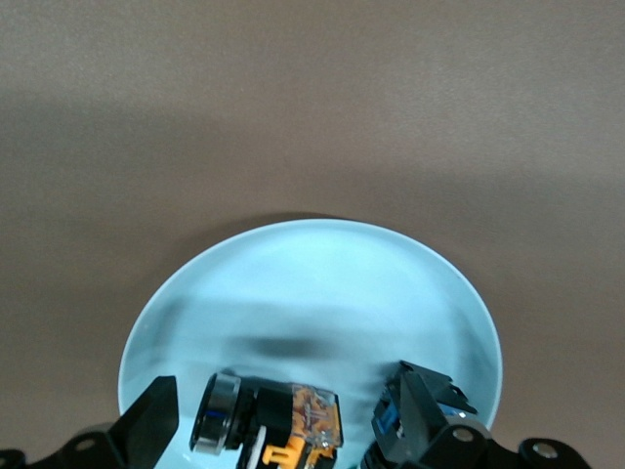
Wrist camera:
Input: How much approach distance remains between the fingertips and the pale blue round plate at (319,303)? A rough figure will do.
Output: 1 inch
Input: does the gripper's pointing line pass within 2 inches of the pale blue round plate at (319,303)
(yes/no)
Output: yes
Input: Depth estimate for the component at (285,424), please. A rough figure will do.
Output: 7 inches
